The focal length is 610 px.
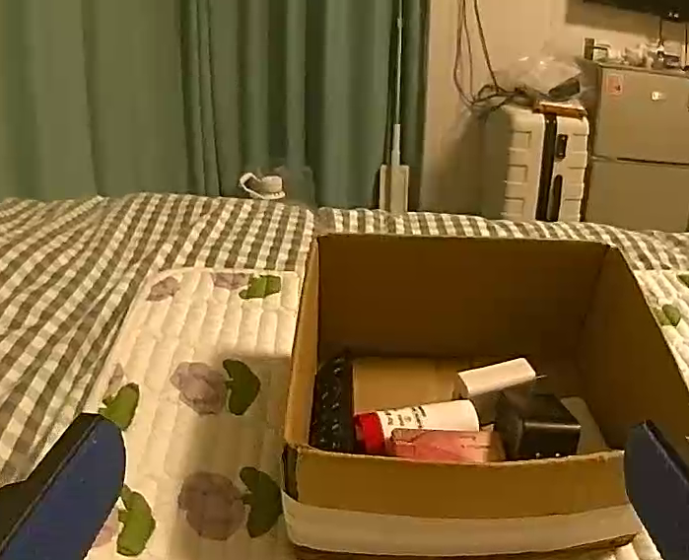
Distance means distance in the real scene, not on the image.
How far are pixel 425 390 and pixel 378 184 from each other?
6.487ft

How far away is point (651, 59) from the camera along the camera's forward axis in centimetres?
175.7

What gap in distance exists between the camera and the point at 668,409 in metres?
0.310

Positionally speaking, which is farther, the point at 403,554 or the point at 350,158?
the point at 350,158

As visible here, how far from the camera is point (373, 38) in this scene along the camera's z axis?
2.143m

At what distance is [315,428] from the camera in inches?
14.98

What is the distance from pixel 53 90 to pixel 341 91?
3.922ft

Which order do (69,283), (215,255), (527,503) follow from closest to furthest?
(527,503), (69,283), (215,255)

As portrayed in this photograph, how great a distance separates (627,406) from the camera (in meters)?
0.360

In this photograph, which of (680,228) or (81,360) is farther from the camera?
(680,228)

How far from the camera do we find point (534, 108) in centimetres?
179.0

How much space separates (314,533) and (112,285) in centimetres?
29.4

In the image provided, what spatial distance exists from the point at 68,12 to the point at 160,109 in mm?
734

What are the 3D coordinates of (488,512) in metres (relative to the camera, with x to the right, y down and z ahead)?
(0.071, 0.118, 0.285)

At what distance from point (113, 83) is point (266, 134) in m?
0.786

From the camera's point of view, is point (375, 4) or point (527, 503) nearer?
point (527, 503)

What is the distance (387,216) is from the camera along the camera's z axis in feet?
2.272

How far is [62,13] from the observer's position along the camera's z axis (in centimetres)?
126.9

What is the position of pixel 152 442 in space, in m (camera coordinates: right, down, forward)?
(-0.122, 0.104, 0.364)

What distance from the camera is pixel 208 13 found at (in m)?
2.110

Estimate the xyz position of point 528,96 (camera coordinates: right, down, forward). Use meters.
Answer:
(0.604, -0.602, 1.868)

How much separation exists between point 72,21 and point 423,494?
1.475 meters

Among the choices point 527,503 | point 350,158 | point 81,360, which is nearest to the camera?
point 527,503
